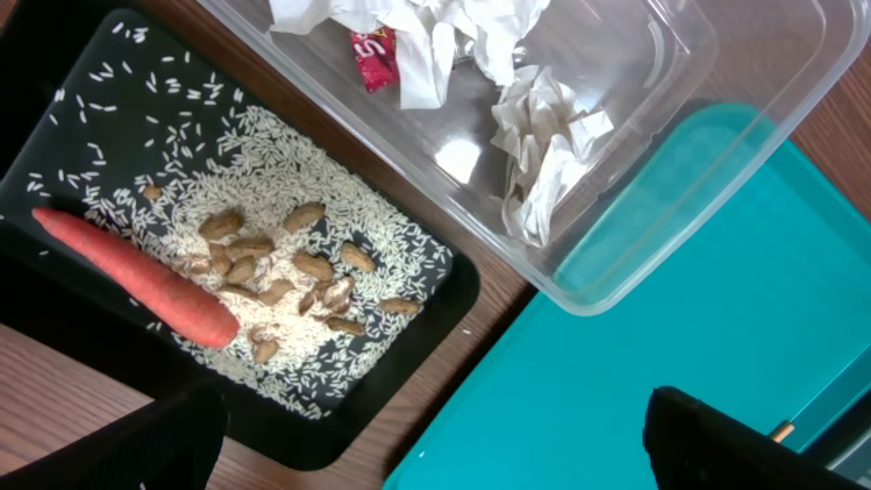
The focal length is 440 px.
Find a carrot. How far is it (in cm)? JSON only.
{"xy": [180, 301], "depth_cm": 26.8}
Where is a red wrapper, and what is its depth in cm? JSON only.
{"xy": [373, 45], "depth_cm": 22.5}
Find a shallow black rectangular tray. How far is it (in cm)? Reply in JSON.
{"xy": [64, 308], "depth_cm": 27.1}
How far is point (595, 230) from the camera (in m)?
0.300
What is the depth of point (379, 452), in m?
0.350
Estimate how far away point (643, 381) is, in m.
0.359
